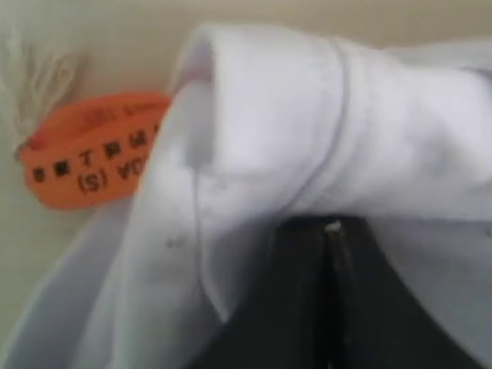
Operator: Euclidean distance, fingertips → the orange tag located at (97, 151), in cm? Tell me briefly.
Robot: About 4.4 centimetres from the orange tag located at (97, 151).
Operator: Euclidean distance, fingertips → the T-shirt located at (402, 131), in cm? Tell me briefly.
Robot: About 3.0 centimetres from the T-shirt located at (402, 131).
